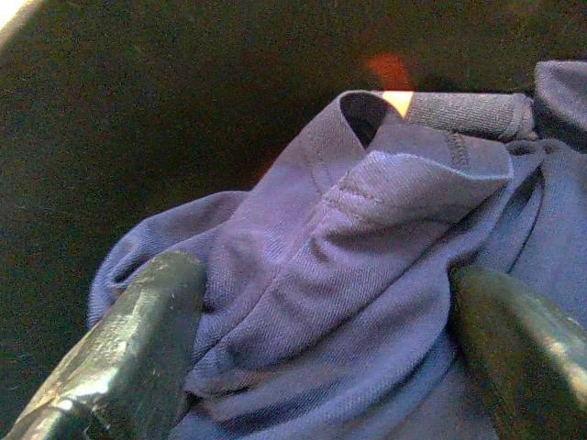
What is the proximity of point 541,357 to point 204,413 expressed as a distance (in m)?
0.07

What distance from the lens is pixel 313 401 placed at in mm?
82

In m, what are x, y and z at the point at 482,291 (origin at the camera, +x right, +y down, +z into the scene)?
(0.042, 0.016, 0.083)

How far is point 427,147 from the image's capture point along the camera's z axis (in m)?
0.11

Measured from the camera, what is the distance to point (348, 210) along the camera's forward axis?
0.287 feet

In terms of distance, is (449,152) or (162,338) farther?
(449,152)

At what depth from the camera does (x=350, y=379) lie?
0.08m

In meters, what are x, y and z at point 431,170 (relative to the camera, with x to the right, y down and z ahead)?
(0.031, -0.011, 0.085)

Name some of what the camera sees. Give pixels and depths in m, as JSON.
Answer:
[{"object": "blue garment", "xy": [367, 247], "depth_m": 0.087}]

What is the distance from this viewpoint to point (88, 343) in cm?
6.4

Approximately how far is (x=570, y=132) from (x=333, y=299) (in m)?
0.10

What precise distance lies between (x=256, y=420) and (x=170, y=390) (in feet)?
0.07

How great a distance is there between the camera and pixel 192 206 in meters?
0.12

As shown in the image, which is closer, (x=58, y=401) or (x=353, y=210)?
(x=58, y=401)

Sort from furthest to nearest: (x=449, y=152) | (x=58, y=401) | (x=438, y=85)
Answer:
1. (x=438, y=85)
2. (x=449, y=152)
3. (x=58, y=401)

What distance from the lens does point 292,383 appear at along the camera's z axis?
0.08 meters

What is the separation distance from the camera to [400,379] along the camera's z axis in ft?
0.27

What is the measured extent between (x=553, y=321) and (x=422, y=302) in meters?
0.03
